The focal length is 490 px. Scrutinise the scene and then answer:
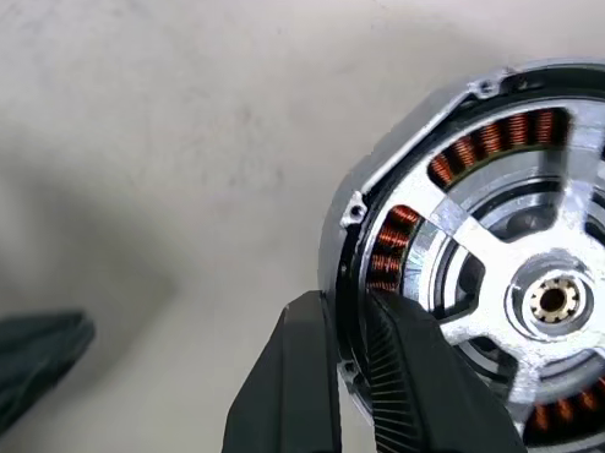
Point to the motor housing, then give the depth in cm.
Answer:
[514, 310], 8.9 cm

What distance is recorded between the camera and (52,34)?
17.5 cm

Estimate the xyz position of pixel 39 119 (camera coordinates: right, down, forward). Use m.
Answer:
(-0.095, -0.039, 0.173)

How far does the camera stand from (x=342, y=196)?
0.101 metres

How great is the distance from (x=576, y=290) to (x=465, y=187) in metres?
0.027

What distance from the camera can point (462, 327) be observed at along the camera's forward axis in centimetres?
9.1

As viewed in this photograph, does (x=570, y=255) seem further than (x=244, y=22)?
No

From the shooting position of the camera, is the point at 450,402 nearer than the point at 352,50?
Yes

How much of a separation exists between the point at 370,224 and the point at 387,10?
0.289ft

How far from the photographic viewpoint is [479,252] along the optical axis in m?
0.091

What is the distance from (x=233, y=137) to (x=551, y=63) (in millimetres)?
96

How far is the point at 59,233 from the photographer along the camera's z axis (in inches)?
6.51

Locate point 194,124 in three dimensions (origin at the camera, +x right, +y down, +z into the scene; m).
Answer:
(-0.036, -0.034, 0.160)

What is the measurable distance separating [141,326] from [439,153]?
11.0cm

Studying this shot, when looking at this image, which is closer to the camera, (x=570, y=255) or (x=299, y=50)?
(x=570, y=255)

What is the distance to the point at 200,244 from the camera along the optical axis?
0.511 feet

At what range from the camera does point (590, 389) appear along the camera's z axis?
95 millimetres

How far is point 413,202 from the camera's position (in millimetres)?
91
